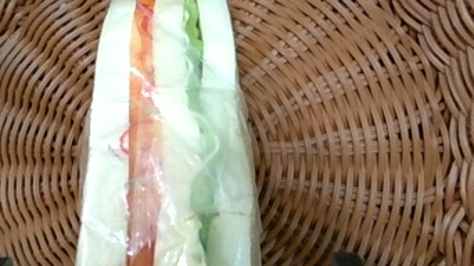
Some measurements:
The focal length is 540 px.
Operator: how much further does the gripper need to advance to be level with the reddish-brown woven basket at column 427, row 72
(A) 6.4 cm
(B) 9.8 cm
Robot: (A)
Operator: Horizontal and vertical move so the jaws point at the sandwich at column 164, row 209, in centimeters?
Robot: Left 0.0 cm; up 1.6 cm
Operator: what's the in-plane offset to the reddish-brown woven basket at column 427, row 72 from the tool tip's line
(A) right 10.2 cm; up 4.0 cm
(B) right 10.2 cm; down 4.0 cm
(C) left 10.2 cm; down 4.0 cm
(D) left 10.2 cm; up 4.0 cm
Robot: (A)
Operator: depth of the sandwich at column 164, row 209
(A) 8.8 cm
(B) 41.0 cm
(C) 24.5 cm
(D) 14.7 cm
Robot: (D)
